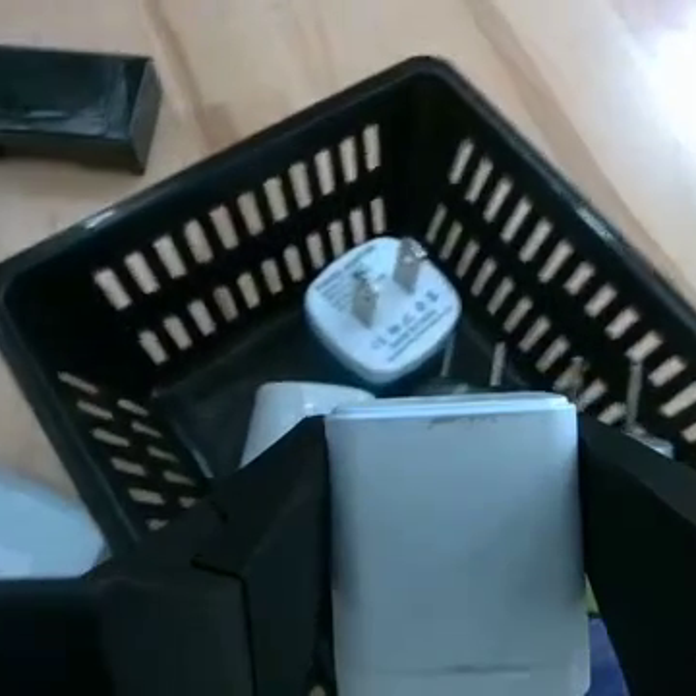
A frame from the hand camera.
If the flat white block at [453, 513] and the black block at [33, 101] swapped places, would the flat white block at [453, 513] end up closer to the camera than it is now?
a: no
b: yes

a: no

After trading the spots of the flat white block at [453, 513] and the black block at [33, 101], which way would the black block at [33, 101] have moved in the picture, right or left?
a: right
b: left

a: right

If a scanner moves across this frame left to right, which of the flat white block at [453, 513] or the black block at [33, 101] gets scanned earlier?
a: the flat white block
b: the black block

b: the black block

